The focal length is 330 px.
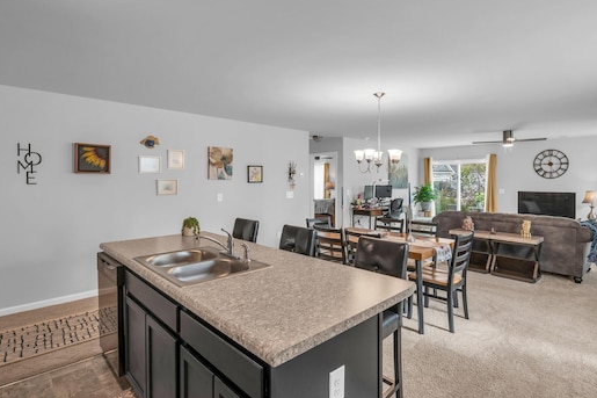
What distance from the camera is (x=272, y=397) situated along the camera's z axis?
3.47 ft

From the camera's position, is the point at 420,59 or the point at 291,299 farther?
the point at 420,59

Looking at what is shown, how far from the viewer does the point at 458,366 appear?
247cm

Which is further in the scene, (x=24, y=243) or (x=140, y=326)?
(x=24, y=243)

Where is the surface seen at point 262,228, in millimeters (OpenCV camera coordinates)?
(-599, 486, 5841)

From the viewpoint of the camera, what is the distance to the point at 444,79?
9.87 feet

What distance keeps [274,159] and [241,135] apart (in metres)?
0.77

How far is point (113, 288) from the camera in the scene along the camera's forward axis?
235 centimetres

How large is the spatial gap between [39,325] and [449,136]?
7165 millimetres

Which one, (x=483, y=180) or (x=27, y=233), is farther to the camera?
(x=483, y=180)

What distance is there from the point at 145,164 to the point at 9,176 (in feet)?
4.24

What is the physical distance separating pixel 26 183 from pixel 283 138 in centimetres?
359

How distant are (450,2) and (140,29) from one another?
74.4 inches

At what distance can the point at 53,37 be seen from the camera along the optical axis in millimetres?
2321

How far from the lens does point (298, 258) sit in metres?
2.21

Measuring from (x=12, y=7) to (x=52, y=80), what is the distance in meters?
1.58

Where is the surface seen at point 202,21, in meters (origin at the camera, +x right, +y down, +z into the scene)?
(-0.58, -1.09, 2.04)

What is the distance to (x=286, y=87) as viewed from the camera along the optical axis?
11.1 feet

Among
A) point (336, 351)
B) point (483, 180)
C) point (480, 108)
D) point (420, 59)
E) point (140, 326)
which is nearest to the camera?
point (336, 351)

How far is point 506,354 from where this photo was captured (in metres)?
2.61

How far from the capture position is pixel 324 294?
1.51 m

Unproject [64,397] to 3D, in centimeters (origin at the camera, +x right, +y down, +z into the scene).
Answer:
(-151, 128, 235)

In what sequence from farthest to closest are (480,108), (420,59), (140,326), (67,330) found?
(480,108) → (67,330) → (420,59) → (140,326)
